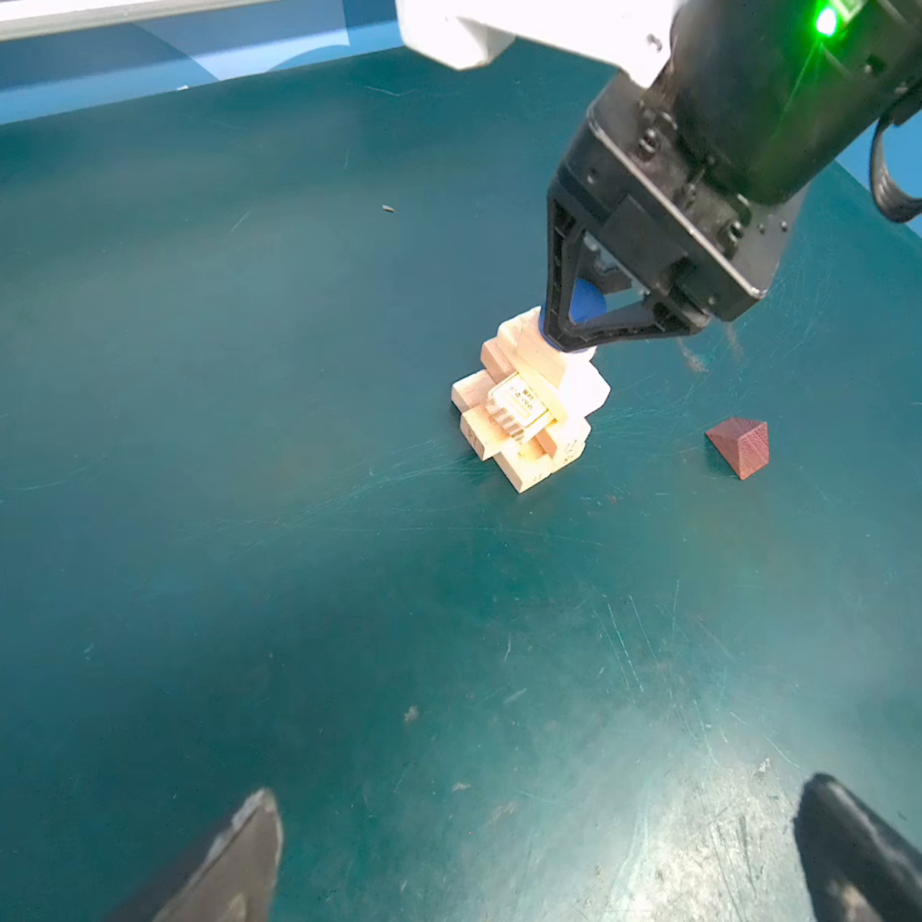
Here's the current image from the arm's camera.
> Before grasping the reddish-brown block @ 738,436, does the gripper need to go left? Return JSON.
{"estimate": false}
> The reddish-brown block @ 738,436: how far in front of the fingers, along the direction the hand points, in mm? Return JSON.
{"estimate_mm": 262}
